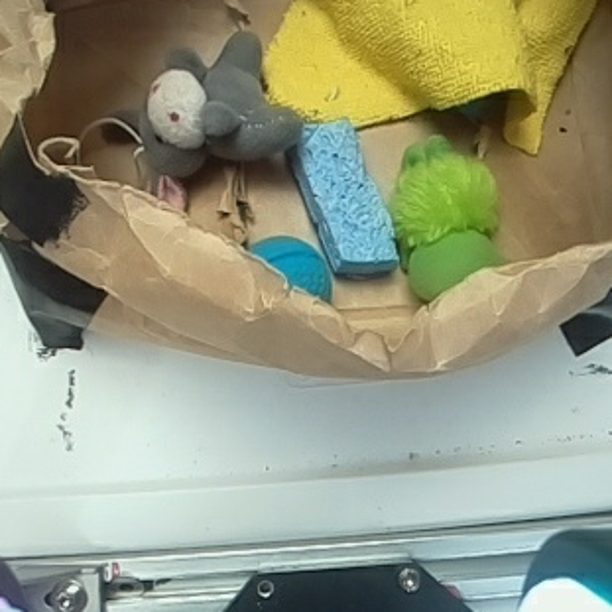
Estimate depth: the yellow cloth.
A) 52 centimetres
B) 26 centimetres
B) 26 centimetres
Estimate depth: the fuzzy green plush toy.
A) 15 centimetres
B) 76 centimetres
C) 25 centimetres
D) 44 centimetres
C) 25 centimetres
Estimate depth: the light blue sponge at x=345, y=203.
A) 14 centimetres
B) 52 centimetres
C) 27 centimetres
C) 27 centimetres
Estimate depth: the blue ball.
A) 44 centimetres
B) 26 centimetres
B) 26 centimetres
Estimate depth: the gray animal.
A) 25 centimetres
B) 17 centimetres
A) 25 centimetres
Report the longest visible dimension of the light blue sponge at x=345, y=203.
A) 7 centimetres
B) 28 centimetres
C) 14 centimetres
A) 7 centimetres
